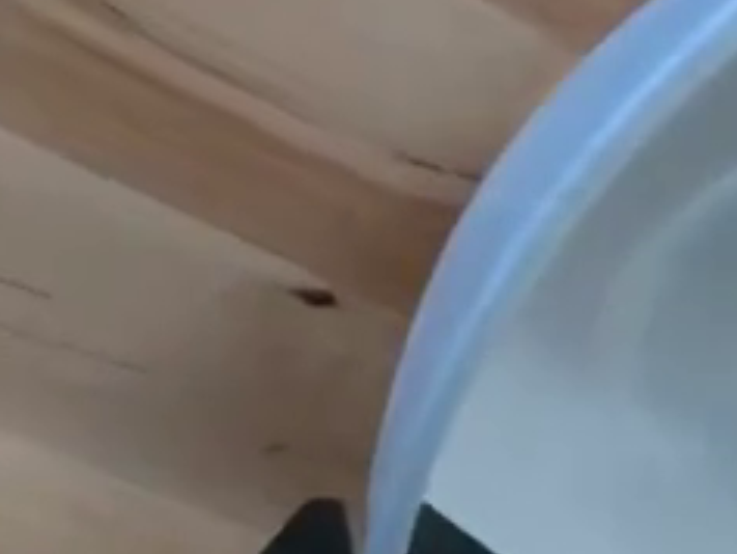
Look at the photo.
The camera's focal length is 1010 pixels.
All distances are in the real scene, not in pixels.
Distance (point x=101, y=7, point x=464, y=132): 52 mm
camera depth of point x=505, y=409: 123 mm
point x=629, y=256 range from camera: 130 mm
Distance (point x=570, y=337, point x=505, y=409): 13 mm
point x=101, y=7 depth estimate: 131 mm
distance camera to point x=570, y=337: 129 mm
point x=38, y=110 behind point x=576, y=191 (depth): 54 mm
